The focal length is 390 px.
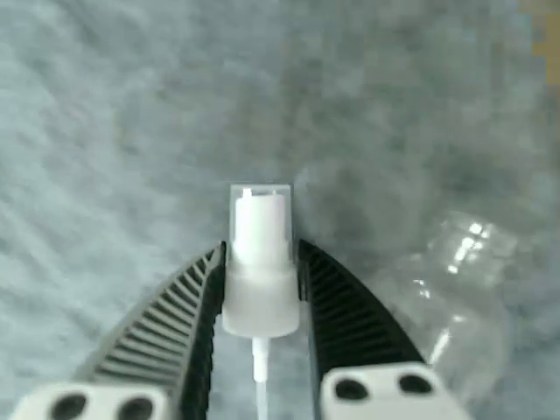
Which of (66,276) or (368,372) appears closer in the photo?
(368,372)

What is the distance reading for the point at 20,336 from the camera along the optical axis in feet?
0.467

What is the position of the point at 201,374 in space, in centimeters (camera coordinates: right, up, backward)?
(-1.7, -3.6, -8.8)

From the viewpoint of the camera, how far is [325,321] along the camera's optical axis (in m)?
0.096

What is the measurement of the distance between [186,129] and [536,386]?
0.154m

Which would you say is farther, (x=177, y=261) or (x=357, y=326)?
(x=177, y=261)

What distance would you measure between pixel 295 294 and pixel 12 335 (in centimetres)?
10.5

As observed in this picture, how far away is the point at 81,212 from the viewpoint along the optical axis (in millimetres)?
127

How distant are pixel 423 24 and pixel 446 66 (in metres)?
0.013

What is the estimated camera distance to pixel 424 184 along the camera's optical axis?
0.123m

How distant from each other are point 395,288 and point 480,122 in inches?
2.31

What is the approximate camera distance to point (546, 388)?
14.5 cm

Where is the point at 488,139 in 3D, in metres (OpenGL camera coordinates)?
(0.063, 0.022, -0.119)

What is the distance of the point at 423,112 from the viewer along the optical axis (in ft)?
0.381

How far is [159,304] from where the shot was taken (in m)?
0.101

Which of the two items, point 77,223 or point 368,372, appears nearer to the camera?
point 368,372

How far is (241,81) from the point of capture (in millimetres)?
114

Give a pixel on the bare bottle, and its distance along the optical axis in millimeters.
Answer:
[455, 297], 135 millimeters
